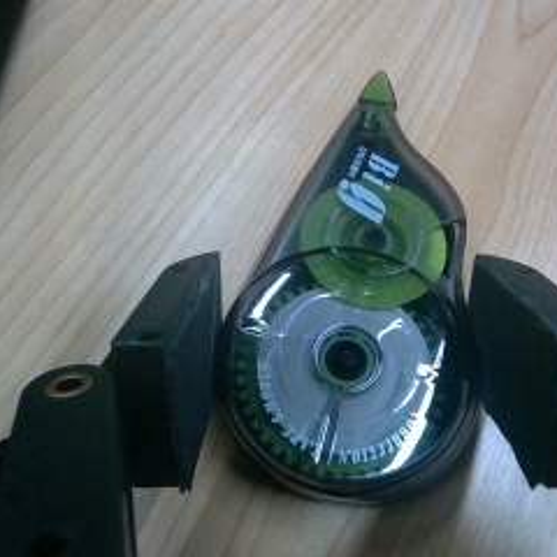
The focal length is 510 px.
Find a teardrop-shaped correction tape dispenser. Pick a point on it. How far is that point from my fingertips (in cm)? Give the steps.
Where the fingertips would meet: at (342, 312), depth ≈ 11.4 cm
Teardrop-shaped correction tape dispenser: at (349, 381), depth ≈ 8.4 cm
Forward = object depth − fingertip depth = 8.4 − 11.4 = -3.0 cm
Right of the fingertips ≈ -0.1 cm
Down from the fingertips ≈ 1.0 cm
Total distance = √(forward² + right² + down²) = √((-3.0)² + (-0.1)² + 1.0²) = 3.2 cm
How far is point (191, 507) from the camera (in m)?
0.094
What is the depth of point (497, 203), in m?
0.129
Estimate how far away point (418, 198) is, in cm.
9.7
